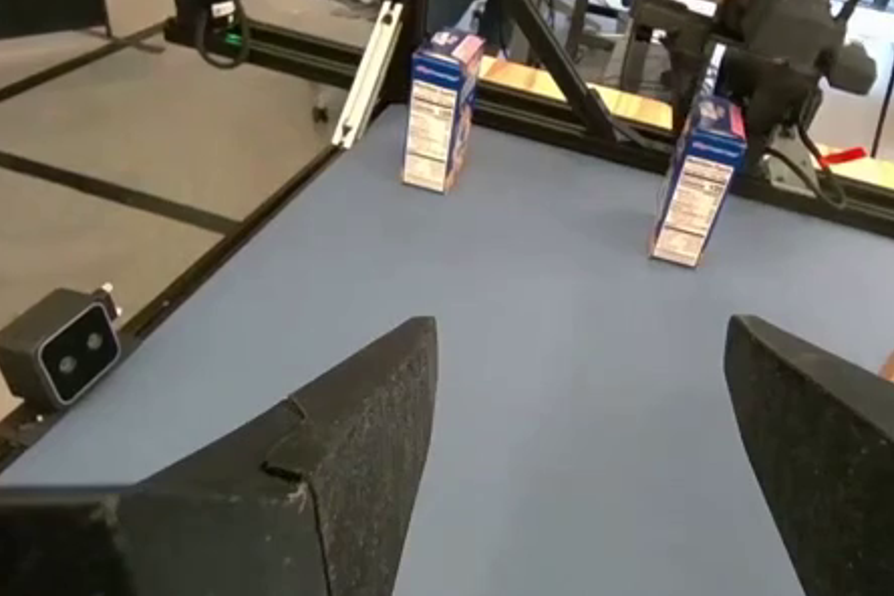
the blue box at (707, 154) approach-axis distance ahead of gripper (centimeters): 37.4
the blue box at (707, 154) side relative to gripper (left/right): right
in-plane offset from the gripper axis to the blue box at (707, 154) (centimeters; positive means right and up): (11.5, -5.5)
